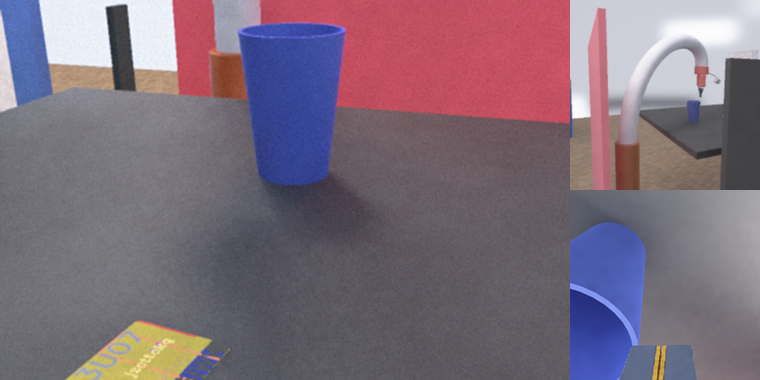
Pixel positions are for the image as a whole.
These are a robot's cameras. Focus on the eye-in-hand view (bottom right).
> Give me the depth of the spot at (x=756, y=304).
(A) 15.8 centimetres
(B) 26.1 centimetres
(B) 26.1 centimetres
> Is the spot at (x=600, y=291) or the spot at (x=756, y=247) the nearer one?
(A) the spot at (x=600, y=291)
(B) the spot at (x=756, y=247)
(A) the spot at (x=600, y=291)
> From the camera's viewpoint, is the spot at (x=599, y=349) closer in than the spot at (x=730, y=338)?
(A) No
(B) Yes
(B) Yes
